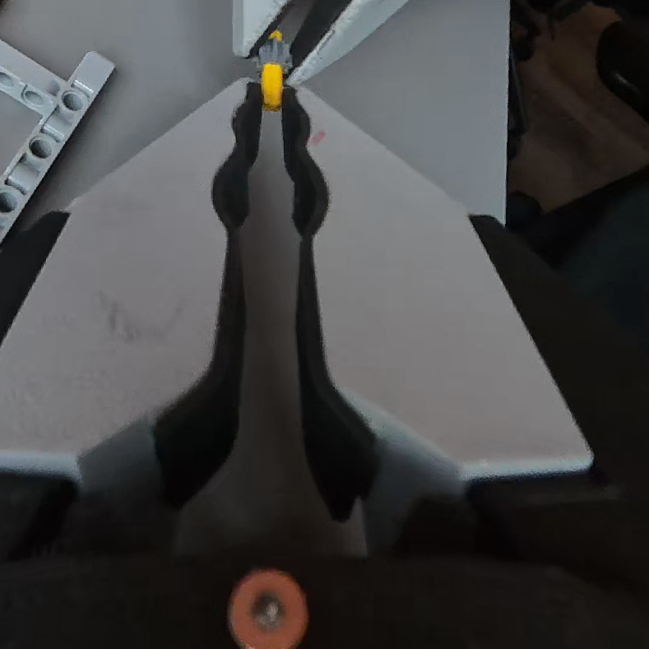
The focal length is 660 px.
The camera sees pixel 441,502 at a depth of 2.7in.
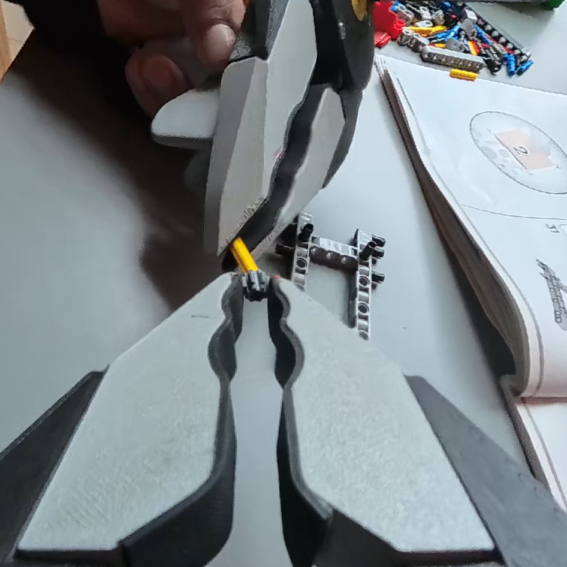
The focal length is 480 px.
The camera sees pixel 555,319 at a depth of 9.3in.
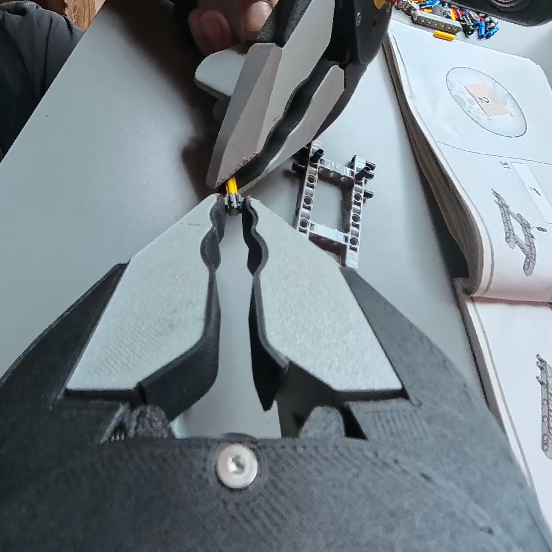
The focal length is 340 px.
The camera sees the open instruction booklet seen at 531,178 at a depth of 11.0in.
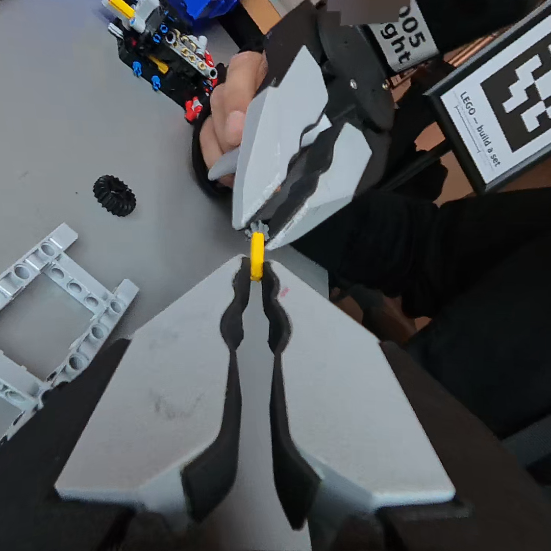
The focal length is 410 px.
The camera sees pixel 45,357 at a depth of 5.3in.
